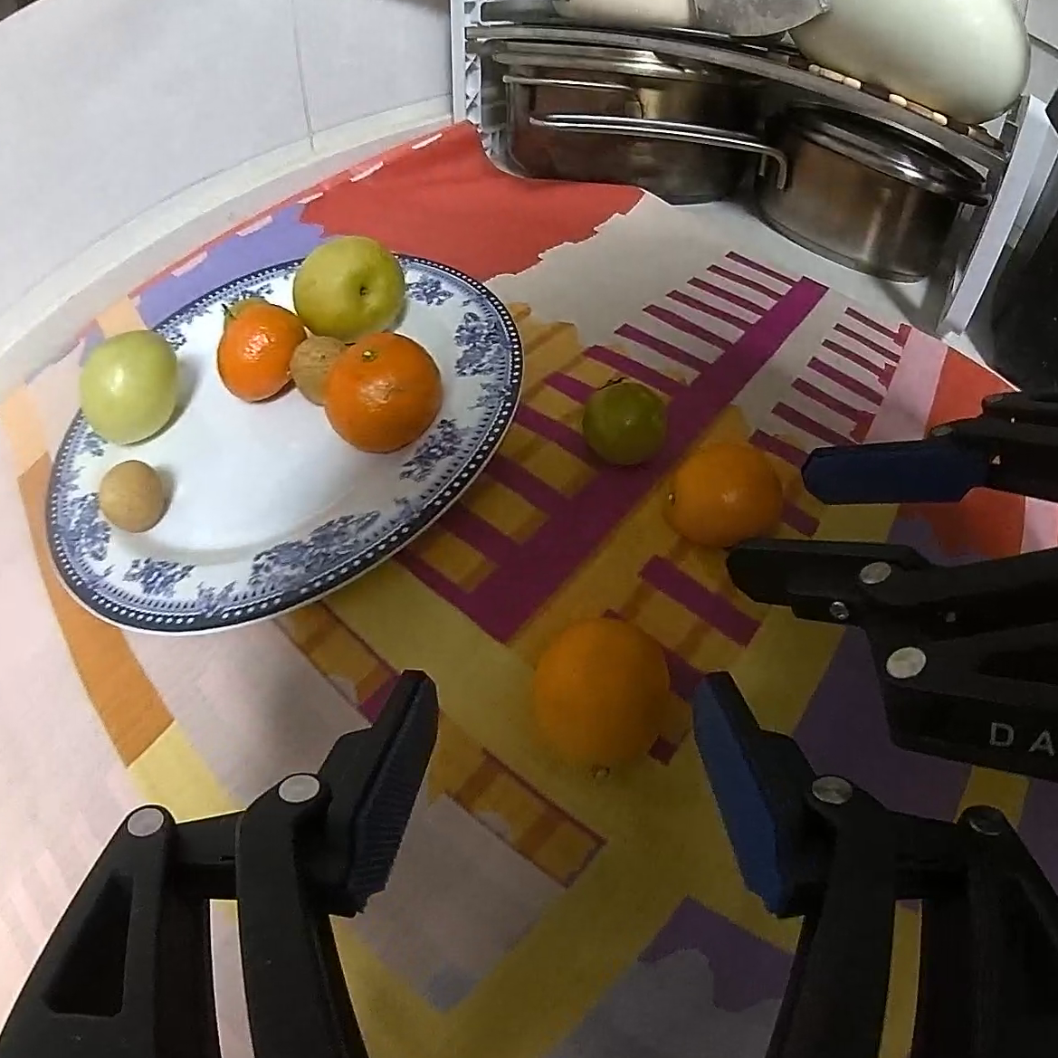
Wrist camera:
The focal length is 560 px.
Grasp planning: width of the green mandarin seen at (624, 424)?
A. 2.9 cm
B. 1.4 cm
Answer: A
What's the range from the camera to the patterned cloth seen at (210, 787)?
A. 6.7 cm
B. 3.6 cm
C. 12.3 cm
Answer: C
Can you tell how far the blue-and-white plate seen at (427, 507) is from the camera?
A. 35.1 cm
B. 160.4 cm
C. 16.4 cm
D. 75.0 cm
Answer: C
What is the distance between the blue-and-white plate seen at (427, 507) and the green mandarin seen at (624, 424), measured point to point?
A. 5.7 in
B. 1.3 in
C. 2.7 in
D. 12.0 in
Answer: C
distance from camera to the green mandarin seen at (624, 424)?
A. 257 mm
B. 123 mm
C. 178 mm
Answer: C
